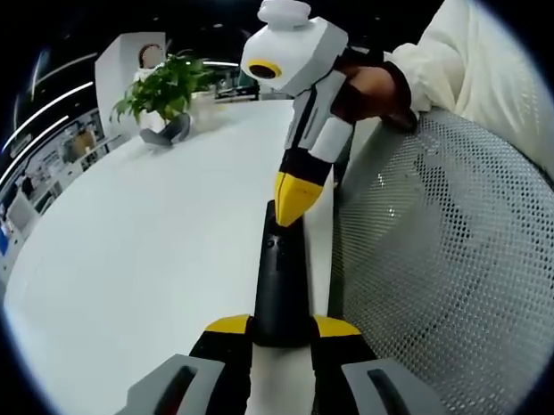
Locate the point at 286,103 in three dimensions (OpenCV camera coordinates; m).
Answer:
(0.055, -0.650, 1.049)

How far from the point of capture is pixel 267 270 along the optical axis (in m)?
0.140

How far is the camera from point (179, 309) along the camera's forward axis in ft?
0.402

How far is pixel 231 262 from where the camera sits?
6.34 inches

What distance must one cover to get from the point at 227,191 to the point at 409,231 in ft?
0.720

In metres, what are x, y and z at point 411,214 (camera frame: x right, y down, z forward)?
(0.113, 0.004, 0.129)

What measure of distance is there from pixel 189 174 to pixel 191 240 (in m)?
0.168

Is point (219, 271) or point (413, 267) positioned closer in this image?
point (413, 267)

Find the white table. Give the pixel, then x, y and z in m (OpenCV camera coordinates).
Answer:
(132,260), at (-0.165, 0.056, 0.161)

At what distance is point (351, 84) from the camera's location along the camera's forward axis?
117 millimetres

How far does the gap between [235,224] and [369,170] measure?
0.537 feet

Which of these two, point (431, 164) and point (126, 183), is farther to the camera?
point (126, 183)

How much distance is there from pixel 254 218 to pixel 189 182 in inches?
6.09

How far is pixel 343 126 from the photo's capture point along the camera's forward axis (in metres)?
0.113

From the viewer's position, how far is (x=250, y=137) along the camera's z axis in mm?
454

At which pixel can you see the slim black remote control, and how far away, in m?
[279, 287], 0.126 m

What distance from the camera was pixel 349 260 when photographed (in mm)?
168

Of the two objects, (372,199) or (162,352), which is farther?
(372,199)

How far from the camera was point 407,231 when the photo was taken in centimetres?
12.7
